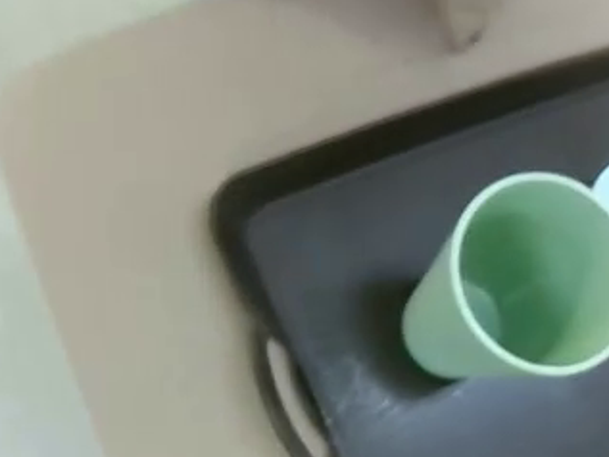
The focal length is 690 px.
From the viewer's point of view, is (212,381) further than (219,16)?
No

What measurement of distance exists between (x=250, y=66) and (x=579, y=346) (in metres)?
0.282

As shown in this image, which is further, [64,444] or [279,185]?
[64,444]

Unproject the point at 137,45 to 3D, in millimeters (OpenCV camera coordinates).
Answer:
(-114, -129, 463)

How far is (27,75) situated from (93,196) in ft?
0.347

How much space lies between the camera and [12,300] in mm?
1166

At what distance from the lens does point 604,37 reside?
50.3cm

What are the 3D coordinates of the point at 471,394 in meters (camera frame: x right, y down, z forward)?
(0.106, 0.102, 0.417)

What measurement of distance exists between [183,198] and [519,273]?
21.1cm

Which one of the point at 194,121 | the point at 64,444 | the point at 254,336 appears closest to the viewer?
the point at 254,336

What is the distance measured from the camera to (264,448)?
39.9cm

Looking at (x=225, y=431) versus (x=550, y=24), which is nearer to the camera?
(x=225, y=431)

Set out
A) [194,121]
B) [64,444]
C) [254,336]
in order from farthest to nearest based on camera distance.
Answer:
[64,444] → [194,121] → [254,336]

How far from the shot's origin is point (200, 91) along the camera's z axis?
45.6cm

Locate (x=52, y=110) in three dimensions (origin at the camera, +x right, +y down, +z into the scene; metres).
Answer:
(-0.168, -0.083, 0.445)

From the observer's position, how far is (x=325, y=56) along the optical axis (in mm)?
472

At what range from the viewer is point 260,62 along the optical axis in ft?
1.530

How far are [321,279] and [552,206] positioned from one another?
6.49 inches

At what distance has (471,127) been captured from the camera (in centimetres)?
46.7

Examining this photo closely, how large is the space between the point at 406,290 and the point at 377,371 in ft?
0.178

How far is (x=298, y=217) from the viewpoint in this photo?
0.438 metres

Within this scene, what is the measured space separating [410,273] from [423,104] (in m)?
0.111

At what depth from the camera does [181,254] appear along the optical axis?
42.5cm
